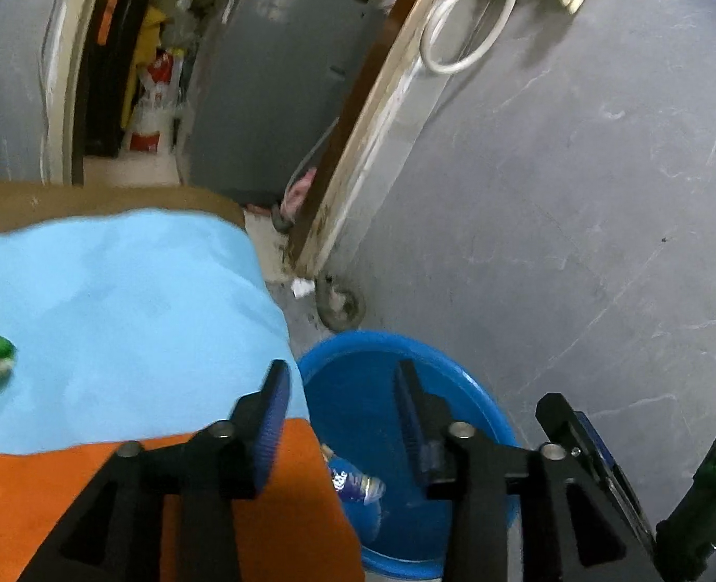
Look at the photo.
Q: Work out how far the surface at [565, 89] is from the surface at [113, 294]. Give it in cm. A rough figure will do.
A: 71 centimetres
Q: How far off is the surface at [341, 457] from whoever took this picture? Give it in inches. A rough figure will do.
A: 19 inches
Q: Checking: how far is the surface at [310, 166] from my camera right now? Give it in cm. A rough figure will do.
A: 109 centimetres
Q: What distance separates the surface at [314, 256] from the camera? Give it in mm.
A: 950 millimetres
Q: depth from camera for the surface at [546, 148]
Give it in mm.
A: 482 millimetres
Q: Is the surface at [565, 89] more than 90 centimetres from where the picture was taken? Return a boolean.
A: False
